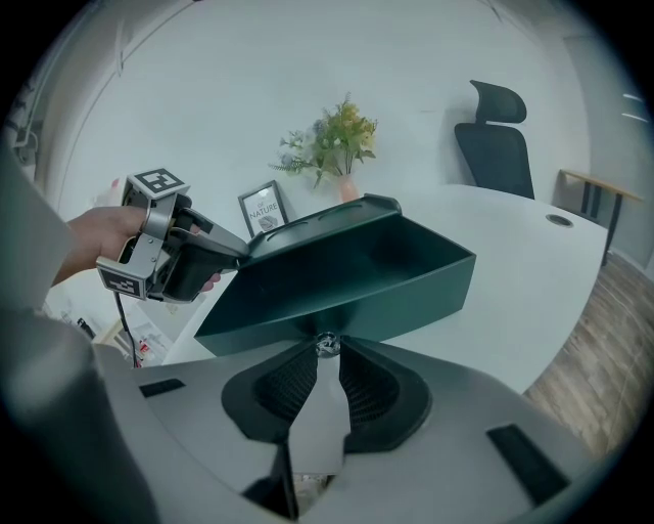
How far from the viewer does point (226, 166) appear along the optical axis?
0.444 metres

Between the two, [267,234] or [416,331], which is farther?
[267,234]

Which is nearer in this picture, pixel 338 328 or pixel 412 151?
pixel 338 328

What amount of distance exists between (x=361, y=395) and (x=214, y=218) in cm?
69.5

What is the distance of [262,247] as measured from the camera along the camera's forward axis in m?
0.232

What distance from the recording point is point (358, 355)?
80 mm

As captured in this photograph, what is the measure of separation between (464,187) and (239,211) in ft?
2.775

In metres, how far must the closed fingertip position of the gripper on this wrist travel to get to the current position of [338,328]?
0.021

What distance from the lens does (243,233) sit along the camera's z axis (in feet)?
1.840

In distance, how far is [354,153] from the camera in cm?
36.3

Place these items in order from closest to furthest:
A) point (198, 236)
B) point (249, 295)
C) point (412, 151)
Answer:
point (198, 236) < point (249, 295) < point (412, 151)

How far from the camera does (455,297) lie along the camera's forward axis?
103mm

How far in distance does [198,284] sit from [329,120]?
1.384ft

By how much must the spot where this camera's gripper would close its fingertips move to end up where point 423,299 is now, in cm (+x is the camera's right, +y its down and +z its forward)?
(8.6, -2.2, 0.7)

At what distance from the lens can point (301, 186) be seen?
510mm

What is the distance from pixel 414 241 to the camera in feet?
0.527

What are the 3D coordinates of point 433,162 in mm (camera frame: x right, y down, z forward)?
(429, -402, 488)

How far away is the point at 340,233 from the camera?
0.193 m

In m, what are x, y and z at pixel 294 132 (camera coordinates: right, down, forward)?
(-0.101, -0.399, 0.390)

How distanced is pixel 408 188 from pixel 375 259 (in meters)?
0.495

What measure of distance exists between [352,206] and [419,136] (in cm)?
51.2

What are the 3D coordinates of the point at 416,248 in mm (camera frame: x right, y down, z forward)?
(100, -15, 160)

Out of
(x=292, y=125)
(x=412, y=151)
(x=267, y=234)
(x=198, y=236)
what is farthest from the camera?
(x=412, y=151)

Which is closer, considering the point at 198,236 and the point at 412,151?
the point at 198,236

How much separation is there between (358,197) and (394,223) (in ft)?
1.017

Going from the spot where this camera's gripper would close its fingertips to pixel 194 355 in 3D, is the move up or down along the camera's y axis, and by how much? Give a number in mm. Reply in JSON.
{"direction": "down", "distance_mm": 87}

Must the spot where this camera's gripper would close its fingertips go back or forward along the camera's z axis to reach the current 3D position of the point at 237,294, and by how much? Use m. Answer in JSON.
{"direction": "forward", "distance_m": 0.075}
